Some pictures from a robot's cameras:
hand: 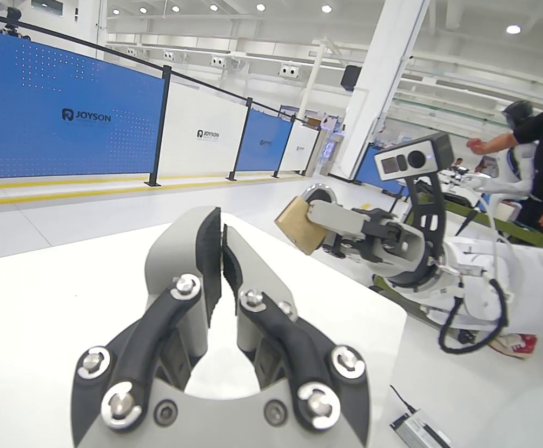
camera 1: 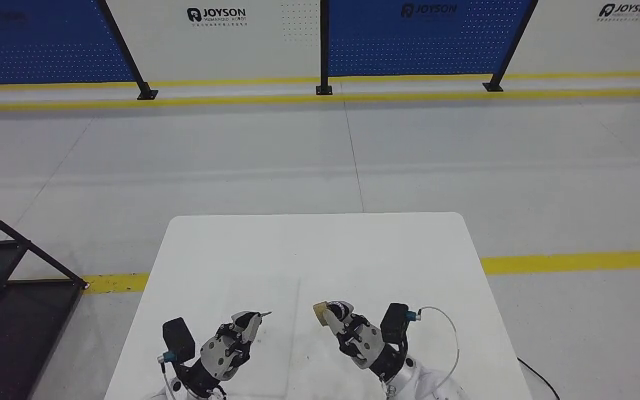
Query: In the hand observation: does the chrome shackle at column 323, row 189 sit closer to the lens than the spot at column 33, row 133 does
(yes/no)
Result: Yes.
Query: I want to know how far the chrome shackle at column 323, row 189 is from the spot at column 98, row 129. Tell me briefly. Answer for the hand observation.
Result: Close to 2.38 metres.
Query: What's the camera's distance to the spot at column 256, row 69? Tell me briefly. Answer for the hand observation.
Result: 6.74 metres from the camera.
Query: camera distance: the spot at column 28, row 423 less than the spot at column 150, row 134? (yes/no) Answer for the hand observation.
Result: Yes.
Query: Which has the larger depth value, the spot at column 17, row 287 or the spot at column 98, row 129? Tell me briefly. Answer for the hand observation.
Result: That's the spot at column 98, row 129.
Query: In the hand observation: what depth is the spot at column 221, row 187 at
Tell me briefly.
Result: Close to 3.22 metres.
